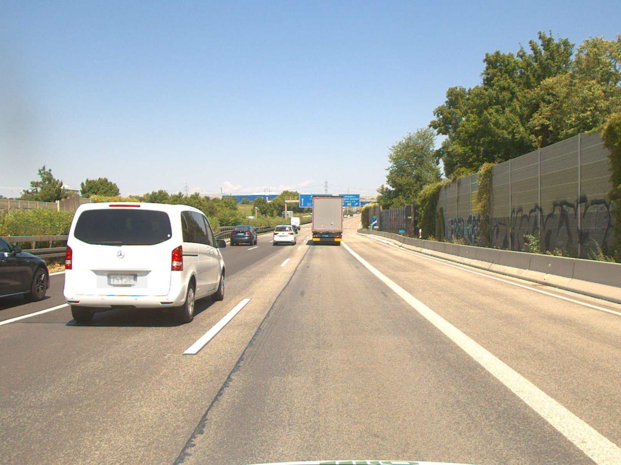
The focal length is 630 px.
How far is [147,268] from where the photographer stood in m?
8.13

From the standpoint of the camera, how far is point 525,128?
34.2 meters

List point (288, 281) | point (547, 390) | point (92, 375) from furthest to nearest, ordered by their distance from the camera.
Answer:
point (288, 281) → point (92, 375) → point (547, 390)

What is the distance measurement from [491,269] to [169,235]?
58.8 feet

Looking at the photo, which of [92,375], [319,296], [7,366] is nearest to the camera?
[92,375]

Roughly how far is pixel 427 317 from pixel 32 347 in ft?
20.2

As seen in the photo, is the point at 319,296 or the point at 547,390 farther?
the point at 319,296

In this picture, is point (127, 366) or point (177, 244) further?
point (177, 244)

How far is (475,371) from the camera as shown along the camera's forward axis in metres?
6.76

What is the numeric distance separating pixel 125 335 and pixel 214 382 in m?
3.08

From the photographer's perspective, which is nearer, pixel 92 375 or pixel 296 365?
pixel 92 375

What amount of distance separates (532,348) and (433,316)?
313 cm

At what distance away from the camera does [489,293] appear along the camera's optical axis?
15.0m

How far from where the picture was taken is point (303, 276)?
1959cm

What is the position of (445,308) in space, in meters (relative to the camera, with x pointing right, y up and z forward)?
(2.62, -1.41, 12.06)

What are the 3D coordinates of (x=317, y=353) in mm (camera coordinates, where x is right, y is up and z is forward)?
(88, -1417, 7661)

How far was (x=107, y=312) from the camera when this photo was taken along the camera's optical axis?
7.99 m

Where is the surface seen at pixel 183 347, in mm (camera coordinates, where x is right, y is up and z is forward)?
(-1612, -1390, 8035)

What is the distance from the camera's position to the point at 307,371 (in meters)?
6.71

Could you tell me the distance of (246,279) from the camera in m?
18.5

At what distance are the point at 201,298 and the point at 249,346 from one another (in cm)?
341

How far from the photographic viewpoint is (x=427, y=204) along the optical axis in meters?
50.5

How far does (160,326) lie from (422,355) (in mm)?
3533
